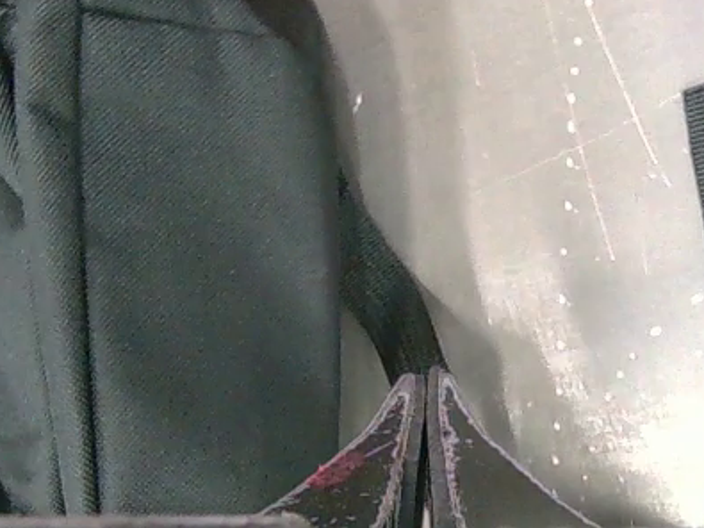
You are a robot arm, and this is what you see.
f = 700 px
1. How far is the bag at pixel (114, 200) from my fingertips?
9.7cm.
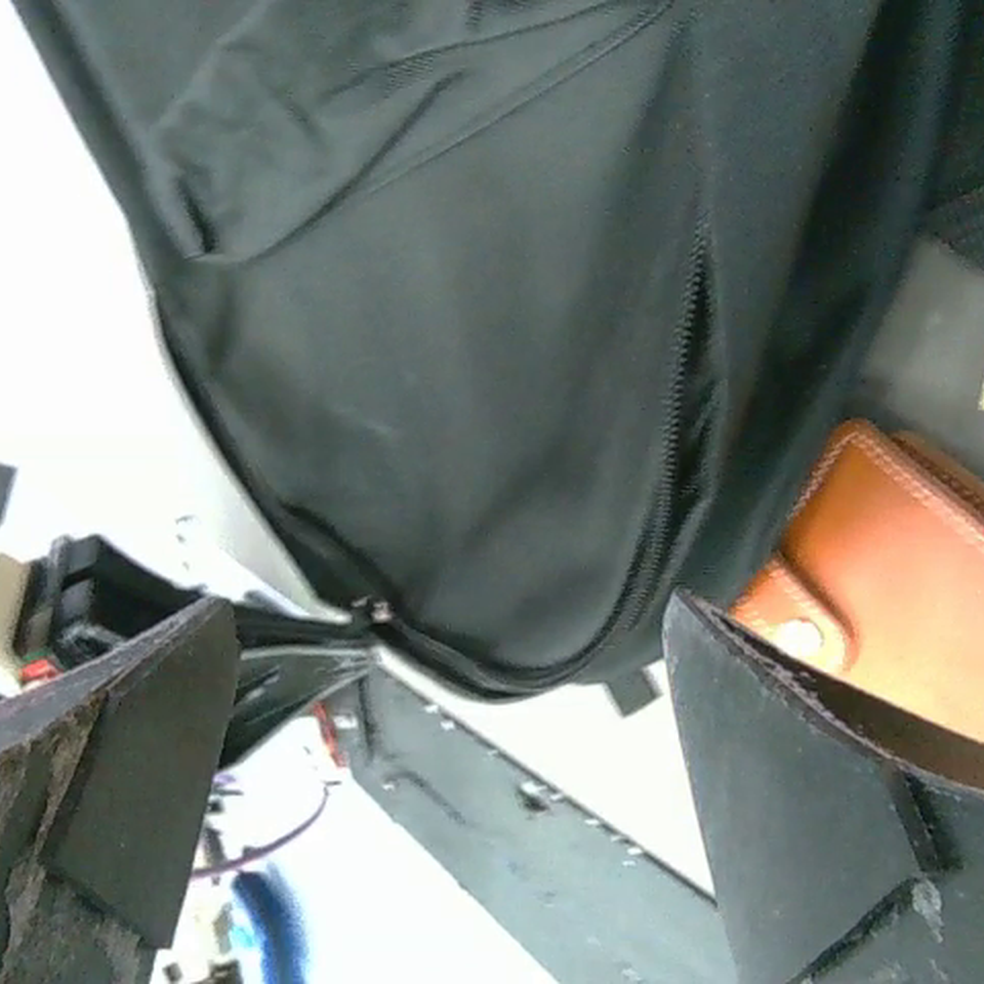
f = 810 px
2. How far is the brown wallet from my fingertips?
11.0cm.
